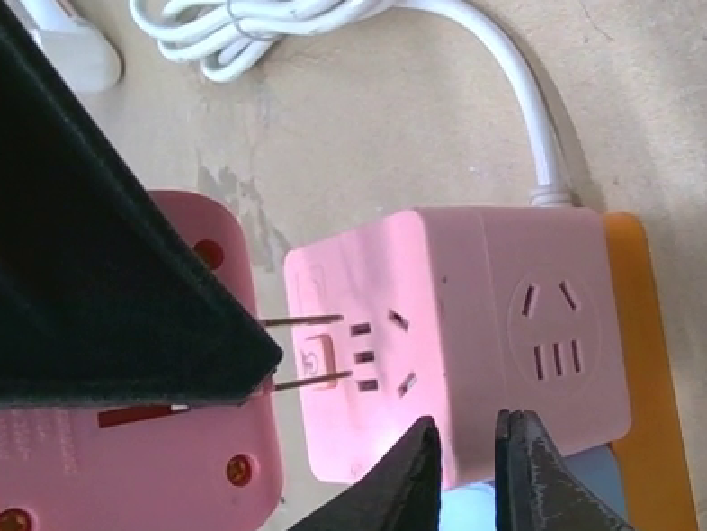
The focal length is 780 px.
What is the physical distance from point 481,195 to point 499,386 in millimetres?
121

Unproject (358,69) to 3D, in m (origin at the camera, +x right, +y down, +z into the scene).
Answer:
(0.004, -0.079, 0.324)

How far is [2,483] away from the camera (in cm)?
13.1

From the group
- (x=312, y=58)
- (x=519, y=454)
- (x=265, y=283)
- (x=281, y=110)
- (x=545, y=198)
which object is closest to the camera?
(x=519, y=454)

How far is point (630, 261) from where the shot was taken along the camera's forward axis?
20.2 cm

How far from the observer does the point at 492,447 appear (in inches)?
6.23

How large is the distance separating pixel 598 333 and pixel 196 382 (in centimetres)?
9.4

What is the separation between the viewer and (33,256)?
0.421 feet

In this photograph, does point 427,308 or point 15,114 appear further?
point 427,308

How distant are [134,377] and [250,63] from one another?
26.6 centimetres

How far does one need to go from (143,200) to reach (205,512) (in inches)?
2.17

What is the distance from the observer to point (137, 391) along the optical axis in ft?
0.44

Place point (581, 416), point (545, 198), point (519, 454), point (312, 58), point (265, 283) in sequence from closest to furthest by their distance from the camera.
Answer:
point (519, 454) → point (581, 416) → point (545, 198) → point (312, 58) → point (265, 283)

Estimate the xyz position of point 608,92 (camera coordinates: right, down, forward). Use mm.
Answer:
(75, -51, 221)

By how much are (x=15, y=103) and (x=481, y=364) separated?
93mm

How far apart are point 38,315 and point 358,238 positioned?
2.68 inches

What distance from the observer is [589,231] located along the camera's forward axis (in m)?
0.18

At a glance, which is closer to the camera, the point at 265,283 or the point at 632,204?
the point at 632,204

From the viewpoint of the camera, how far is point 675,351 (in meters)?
0.21

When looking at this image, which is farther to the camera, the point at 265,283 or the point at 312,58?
the point at 265,283

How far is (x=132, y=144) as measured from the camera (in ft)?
1.75

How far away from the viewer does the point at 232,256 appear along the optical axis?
0.15 m

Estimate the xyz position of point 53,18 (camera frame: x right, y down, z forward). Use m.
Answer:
(-0.187, -0.157, 0.553)
